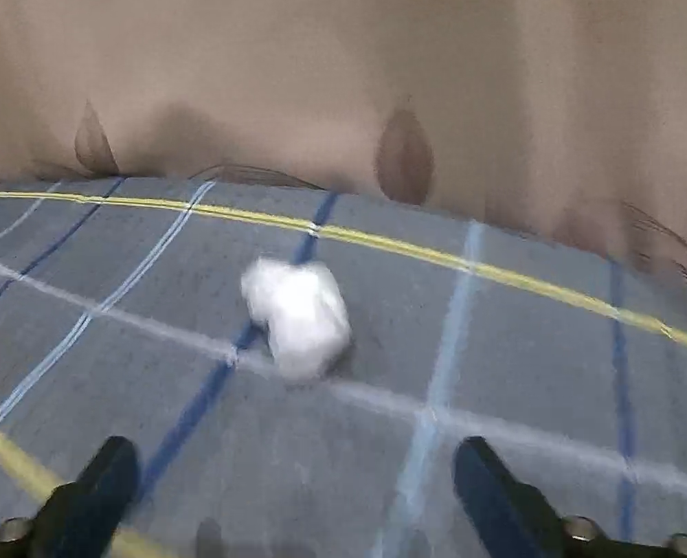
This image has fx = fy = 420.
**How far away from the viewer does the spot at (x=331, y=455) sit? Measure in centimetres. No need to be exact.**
17 cm.

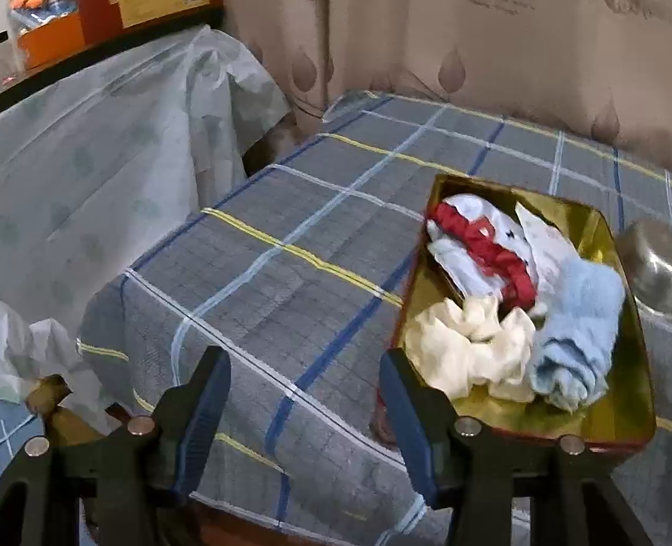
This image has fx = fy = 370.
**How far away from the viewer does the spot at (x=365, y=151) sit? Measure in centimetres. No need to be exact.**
46 cm.

